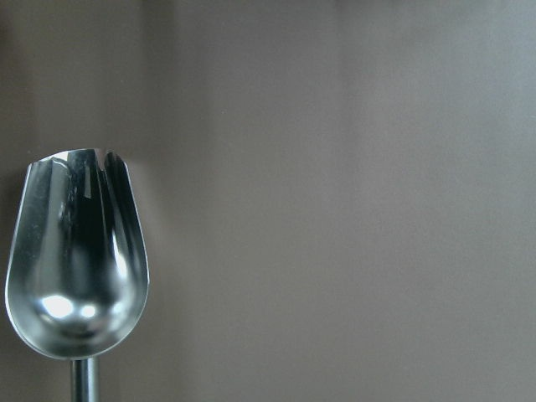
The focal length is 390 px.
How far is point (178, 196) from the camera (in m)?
0.306
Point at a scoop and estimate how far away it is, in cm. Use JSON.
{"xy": [75, 260], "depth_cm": 28.3}
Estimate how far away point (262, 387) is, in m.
0.323
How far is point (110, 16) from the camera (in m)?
0.293
